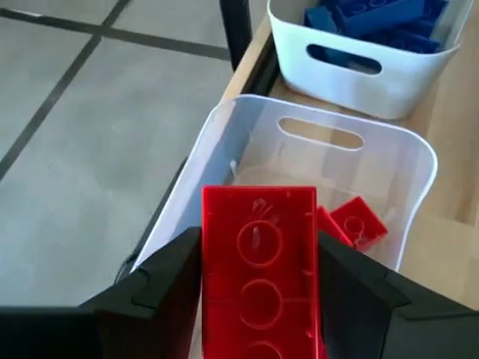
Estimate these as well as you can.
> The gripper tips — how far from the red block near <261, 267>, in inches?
It measures 0.8 inches.
